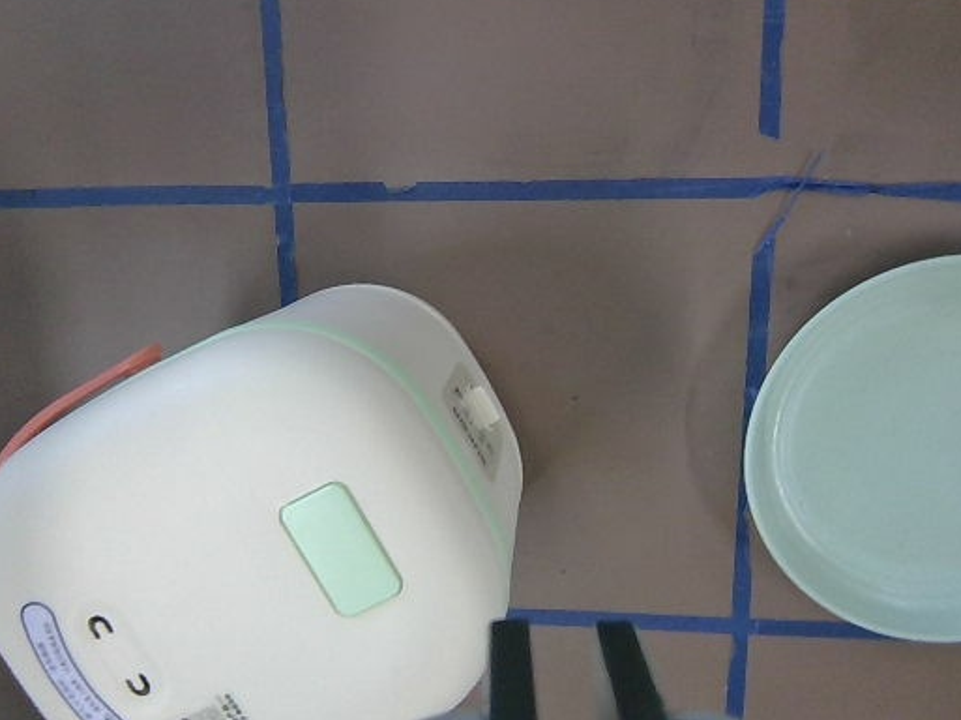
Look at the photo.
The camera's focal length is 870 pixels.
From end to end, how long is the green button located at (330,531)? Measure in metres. Approximately 0.043 metres.
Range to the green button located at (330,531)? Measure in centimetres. Roughly 28.7 centimetres.
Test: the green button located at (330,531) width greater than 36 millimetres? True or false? false
